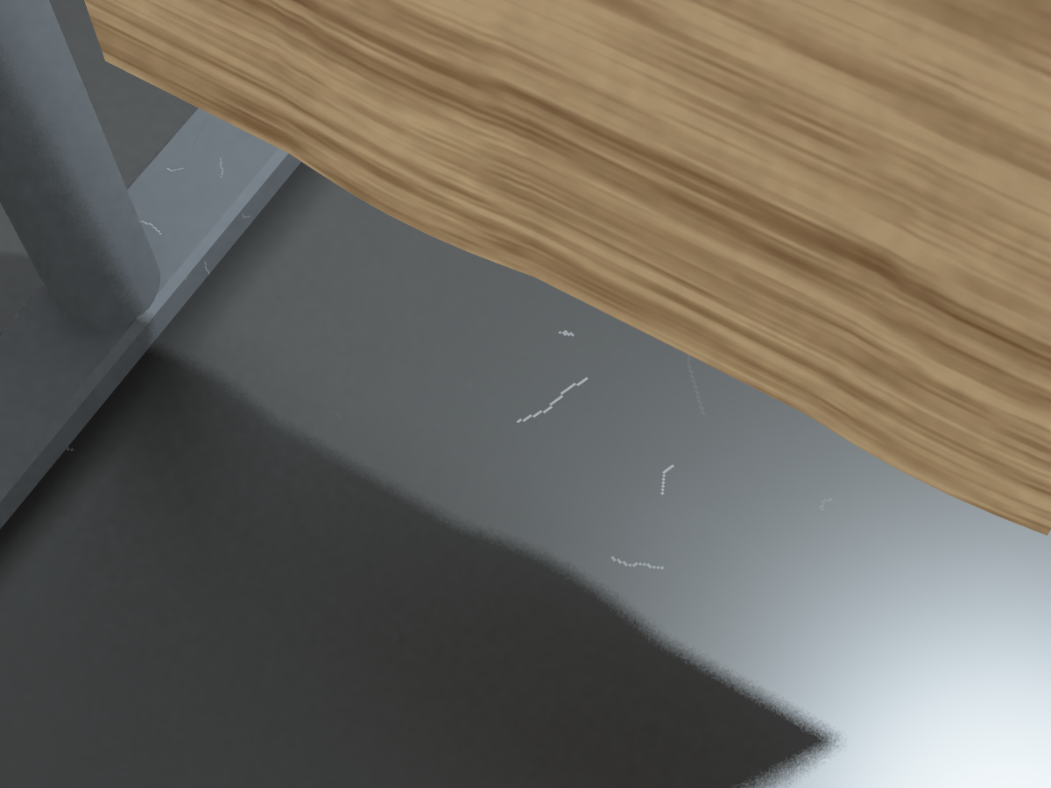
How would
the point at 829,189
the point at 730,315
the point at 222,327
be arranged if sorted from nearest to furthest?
1. the point at 829,189
2. the point at 730,315
3. the point at 222,327

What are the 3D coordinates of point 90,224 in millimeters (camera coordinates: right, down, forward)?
(-97, -38, 378)

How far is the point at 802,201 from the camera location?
20.2 cm

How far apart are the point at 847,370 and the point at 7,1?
18.2cm

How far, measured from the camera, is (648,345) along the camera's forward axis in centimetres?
41.9

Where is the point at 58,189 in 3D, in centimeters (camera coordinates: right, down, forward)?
(-10.0, -4.4, 36.3)

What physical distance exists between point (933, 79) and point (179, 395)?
10.84 inches

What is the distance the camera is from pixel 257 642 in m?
0.39

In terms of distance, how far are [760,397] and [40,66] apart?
183mm

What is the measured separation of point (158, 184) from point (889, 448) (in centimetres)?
25.5

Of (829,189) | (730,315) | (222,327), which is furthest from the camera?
(222,327)

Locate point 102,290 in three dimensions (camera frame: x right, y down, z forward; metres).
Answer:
(-0.100, -0.024, 0.398)

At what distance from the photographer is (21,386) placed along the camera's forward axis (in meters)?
0.41

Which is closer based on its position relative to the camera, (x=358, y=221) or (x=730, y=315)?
(x=730, y=315)

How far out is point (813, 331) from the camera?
222 millimetres

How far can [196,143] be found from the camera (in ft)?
1.44

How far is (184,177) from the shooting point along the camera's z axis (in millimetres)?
434

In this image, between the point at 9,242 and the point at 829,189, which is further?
the point at 9,242

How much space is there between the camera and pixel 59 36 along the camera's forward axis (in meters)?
0.34

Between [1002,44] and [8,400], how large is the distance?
295 mm

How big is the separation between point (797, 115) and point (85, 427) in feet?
0.87

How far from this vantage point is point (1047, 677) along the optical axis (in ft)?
1.23
